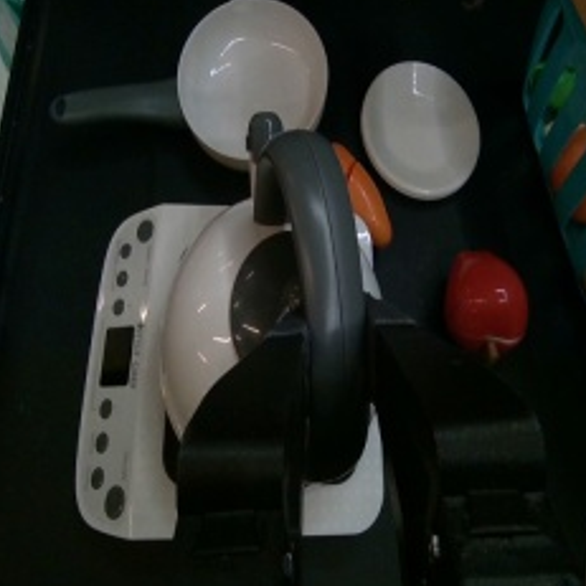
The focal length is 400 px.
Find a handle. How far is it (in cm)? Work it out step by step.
Position in the image: (158, 102)
Endpoints: (54, 102), (178, 102)
Size in the image = 178 - 54 = 124 px
Real size ≈ 8.7 cm
Depth = focal length · real size / size in the image = 400 · 8.7 / 124 = 28.1 cm
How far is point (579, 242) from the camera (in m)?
0.28
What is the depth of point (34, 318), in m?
0.27
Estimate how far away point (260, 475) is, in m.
0.07
